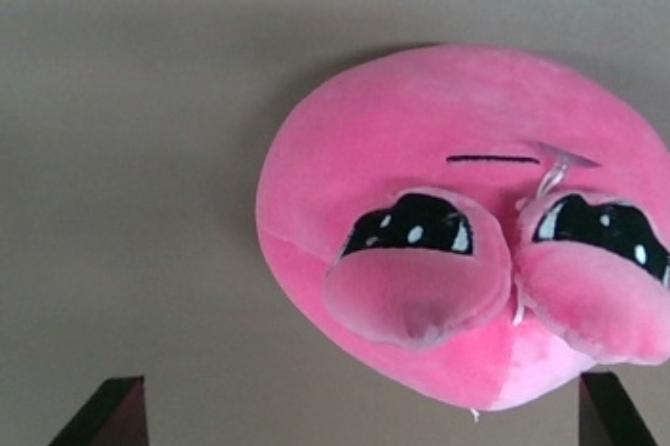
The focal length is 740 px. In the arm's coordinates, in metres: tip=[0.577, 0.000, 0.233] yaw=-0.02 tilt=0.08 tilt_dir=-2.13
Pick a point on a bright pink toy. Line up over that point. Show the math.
Bright pink toy: pixel (473, 213)
Spot straight below the gripper: (380, 296)
Gap right in the image: about 0.028 m
Gap up in the image: about 0.017 m
Image right, in the arm's axes = (cos(yaw), sin(yaw)) = (cos(-0.02), sin(-0.02)) = (1.000, -0.020)
Image up, in the arm's axes = (-sin(yaw), cos(yaw)) = (0.020, 1.000)
Move = gap right * image right + gap up * image up = 0.028 * (1.000, -0.020) + 0.017 * (0.020, 1.000) = (0.028, 0.016) m
Target = tip + move = (0.577, 0.000) + (0.028, 0.016) = (0.605, 0.016) m
Distance to move = sqrt(0.028^2 + 0.016^2) = 0.032 m
Lined up before the move (within 0.02 m)? 0.032 >= 0.02, so no
